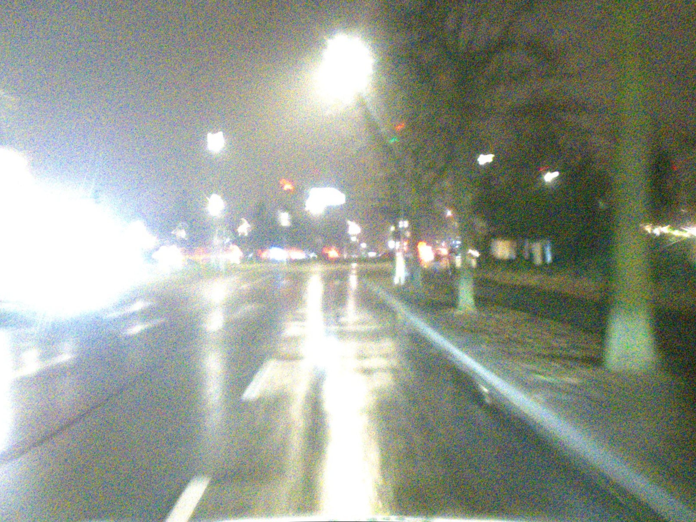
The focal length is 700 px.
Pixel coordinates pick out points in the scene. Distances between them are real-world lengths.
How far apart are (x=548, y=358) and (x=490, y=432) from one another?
4.14 metres

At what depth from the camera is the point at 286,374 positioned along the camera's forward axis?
9517 millimetres

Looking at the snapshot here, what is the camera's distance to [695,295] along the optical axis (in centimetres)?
1671

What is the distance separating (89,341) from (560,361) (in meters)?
8.12

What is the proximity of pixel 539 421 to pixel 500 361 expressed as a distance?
109 inches

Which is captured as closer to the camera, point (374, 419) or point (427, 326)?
point (374, 419)

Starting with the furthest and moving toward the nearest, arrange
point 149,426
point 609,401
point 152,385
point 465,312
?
1. point 465,312
2. point 152,385
3. point 609,401
4. point 149,426

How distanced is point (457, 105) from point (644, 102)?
32.9ft

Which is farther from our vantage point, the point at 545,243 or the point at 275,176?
the point at 275,176

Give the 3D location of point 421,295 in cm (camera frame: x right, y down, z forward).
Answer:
(279, 124, 2657)

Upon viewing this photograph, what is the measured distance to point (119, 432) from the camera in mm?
6488

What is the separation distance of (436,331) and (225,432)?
8050mm

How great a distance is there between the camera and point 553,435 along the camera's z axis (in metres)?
6.55

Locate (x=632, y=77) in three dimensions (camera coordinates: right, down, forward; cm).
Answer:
(332, -205, 822)

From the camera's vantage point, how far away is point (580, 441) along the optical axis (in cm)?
593

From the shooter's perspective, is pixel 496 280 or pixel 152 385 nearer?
pixel 152 385

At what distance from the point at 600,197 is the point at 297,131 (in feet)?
100

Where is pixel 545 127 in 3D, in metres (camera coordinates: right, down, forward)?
(4.84, -3.12, 17.24)

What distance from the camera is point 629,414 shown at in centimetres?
650

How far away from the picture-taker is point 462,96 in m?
18.1

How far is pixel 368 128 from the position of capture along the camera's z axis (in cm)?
2782

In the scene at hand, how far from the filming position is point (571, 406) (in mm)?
6919

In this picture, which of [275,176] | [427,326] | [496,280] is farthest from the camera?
[275,176]
